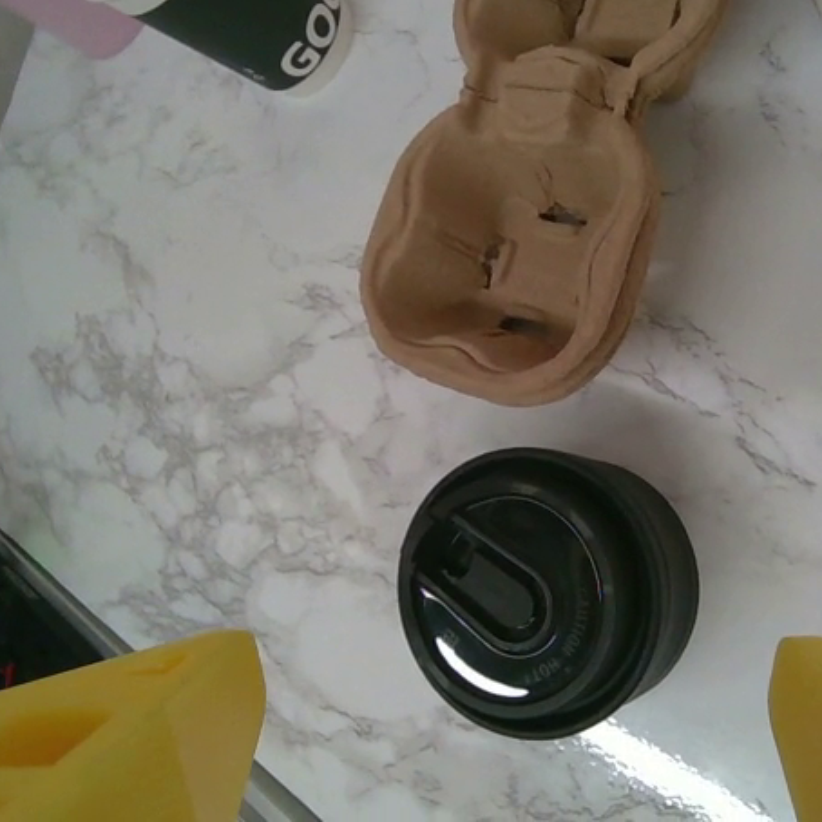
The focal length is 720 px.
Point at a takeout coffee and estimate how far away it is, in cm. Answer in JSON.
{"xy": [545, 589], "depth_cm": 20.6}
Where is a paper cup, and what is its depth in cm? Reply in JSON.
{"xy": [243, 19], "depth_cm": 32.8}
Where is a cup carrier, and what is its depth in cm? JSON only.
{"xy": [522, 259], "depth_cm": 28.6}
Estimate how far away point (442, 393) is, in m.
0.31
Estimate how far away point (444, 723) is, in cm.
28.4
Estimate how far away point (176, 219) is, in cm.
42.9
